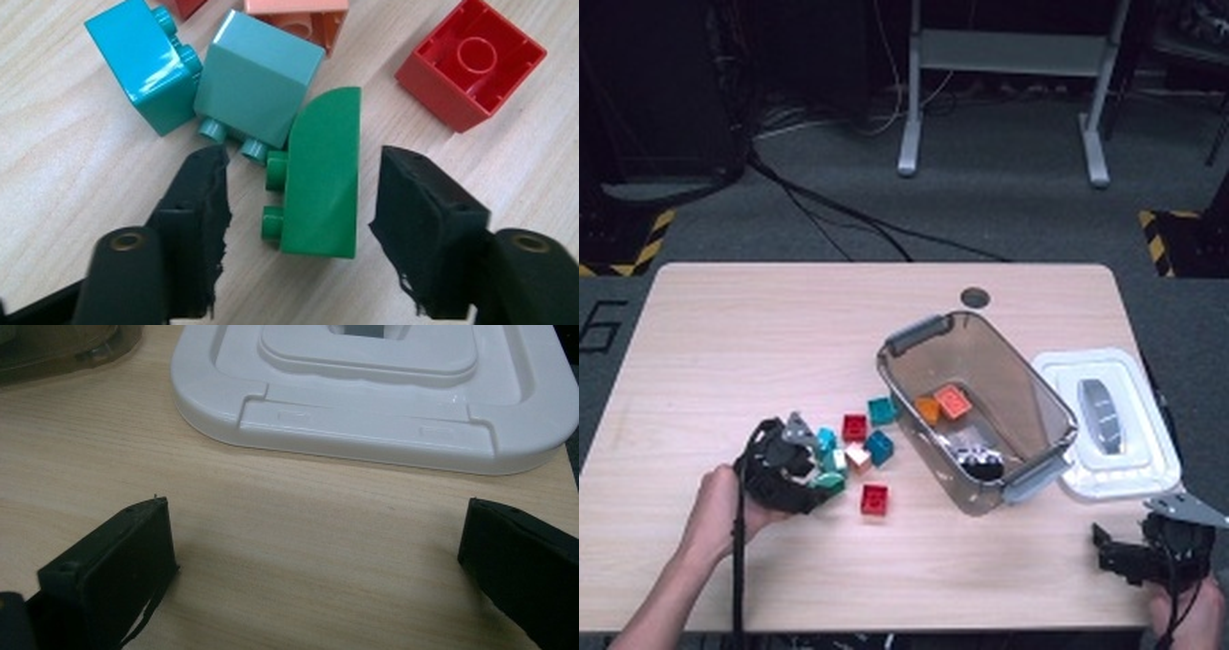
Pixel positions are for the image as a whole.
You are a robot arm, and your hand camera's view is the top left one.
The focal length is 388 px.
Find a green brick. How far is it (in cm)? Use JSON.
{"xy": [323, 176], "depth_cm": 10.7}
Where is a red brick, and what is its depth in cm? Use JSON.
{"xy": [471, 59], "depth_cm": 12.9}
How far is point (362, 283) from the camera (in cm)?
12.9
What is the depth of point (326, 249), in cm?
10.6
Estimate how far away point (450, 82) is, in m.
0.122
